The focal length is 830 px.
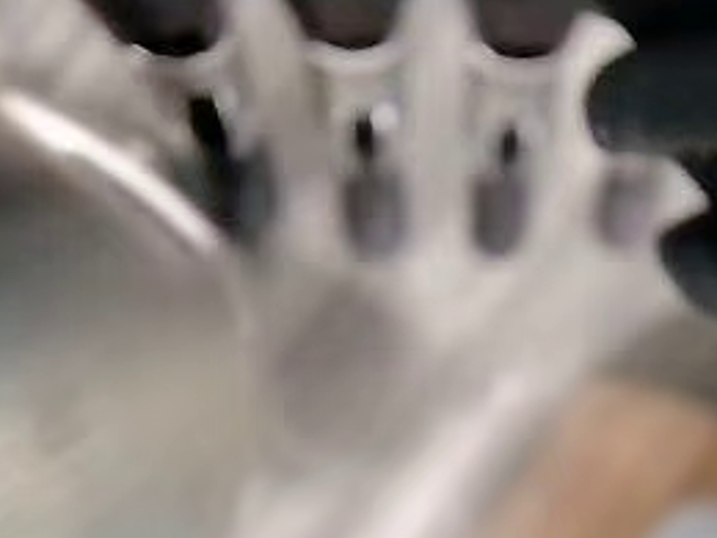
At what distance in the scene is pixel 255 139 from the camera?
0.471ft

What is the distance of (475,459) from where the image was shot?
0.598 metres

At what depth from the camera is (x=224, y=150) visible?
146mm

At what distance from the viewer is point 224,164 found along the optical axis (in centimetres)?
16.7

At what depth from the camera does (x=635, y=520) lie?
0.471 metres

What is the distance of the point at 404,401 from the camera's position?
22.94 inches

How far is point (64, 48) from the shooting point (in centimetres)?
53.1

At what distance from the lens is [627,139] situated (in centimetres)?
6.5

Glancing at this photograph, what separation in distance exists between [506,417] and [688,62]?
1.854 ft

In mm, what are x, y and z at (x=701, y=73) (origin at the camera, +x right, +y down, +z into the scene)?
(23, -13, 57)

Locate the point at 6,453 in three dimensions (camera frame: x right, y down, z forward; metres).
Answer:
(-0.058, 0.031, 0.138)

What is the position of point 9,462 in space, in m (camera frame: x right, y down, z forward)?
(-0.058, 0.032, 0.138)

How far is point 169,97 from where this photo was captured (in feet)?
0.422
